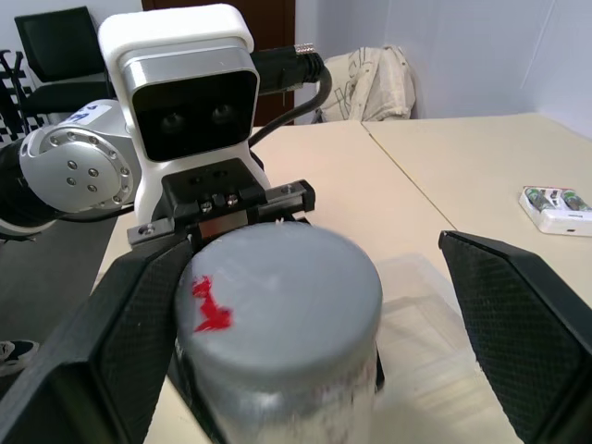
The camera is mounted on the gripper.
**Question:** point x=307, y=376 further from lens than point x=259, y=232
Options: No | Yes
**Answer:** No

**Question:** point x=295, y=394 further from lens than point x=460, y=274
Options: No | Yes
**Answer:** No

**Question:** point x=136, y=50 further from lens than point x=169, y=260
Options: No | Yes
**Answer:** Yes

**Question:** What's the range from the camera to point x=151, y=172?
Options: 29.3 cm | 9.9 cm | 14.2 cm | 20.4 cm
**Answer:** 14.2 cm

